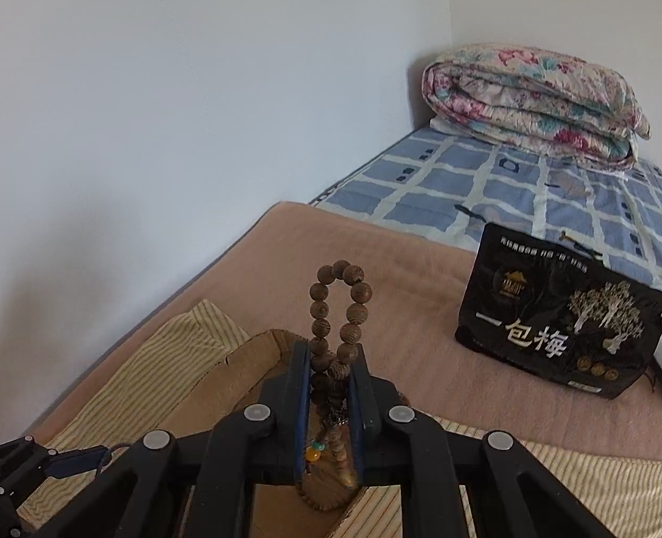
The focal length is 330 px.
[INFO] distance from camera to the point at (465, 140) (inches): 35.5
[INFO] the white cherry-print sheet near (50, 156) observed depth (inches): Not in this picture.
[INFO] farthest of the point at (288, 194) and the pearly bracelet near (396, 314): Not visible.
[INFO] black snack bag (x, y): (563, 315)
[INFO] relative depth the point at (514, 146) wrt the point at (227, 301) (inches): 15.4
